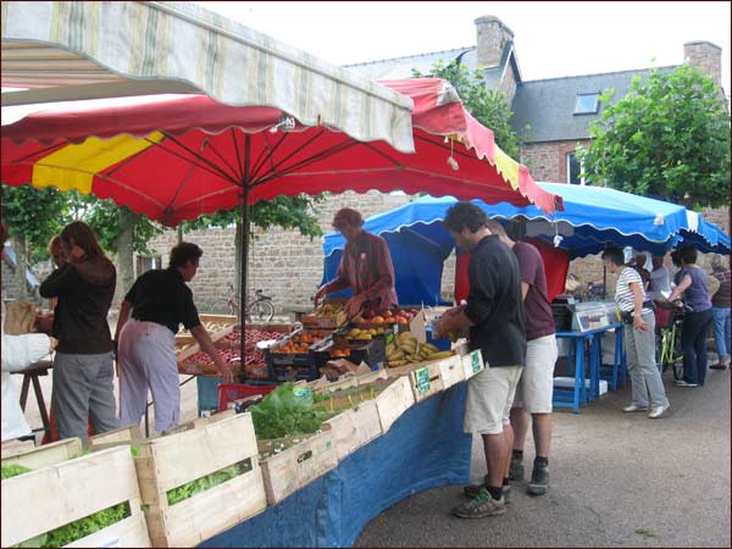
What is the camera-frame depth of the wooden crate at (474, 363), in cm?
448.4
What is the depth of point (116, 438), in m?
2.809
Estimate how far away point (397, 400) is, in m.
3.756
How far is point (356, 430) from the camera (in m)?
3.322
